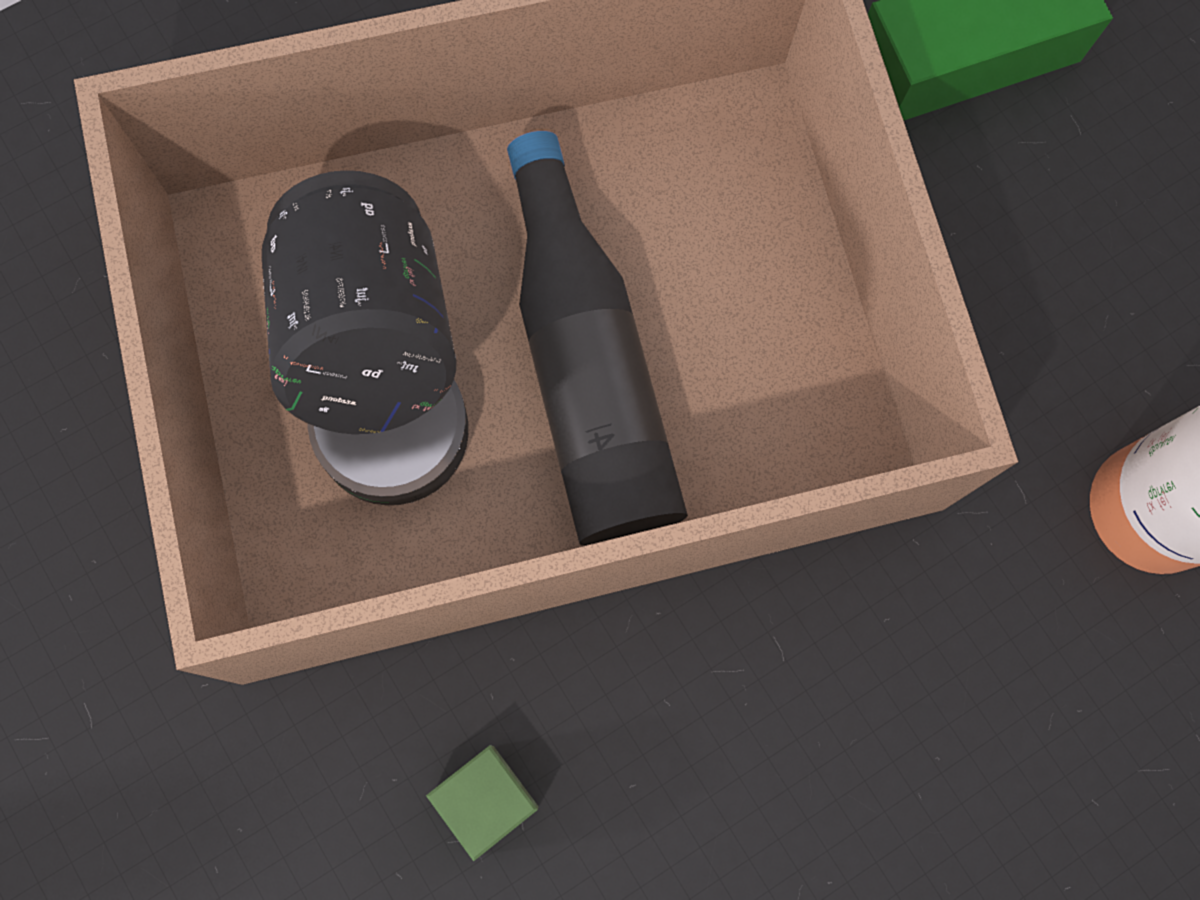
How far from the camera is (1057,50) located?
0.756 m

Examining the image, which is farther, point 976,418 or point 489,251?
point 489,251

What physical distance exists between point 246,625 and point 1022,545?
1.416 feet

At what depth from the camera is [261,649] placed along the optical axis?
571 mm

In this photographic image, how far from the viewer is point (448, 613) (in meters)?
0.612

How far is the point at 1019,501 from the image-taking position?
71.9cm

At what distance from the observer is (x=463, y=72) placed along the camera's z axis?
27.40 inches

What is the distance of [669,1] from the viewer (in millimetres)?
679

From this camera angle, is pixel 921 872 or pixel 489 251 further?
pixel 489 251

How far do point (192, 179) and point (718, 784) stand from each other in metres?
0.454

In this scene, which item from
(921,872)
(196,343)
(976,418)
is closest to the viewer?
(976,418)

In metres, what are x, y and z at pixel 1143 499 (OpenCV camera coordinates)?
(0.282, 0.026, 0.656)

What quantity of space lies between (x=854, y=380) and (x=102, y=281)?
439 millimetres

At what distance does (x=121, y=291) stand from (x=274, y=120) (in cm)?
14.7

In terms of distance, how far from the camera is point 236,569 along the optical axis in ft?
2.256

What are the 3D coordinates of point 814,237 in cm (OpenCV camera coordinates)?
(12.7, -12.6, 75.0)

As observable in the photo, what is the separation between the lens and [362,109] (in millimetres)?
707

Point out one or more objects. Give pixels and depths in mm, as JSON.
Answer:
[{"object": "bottle", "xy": [589, 361], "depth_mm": 665}, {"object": "jar", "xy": [354, 305], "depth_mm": 586}]
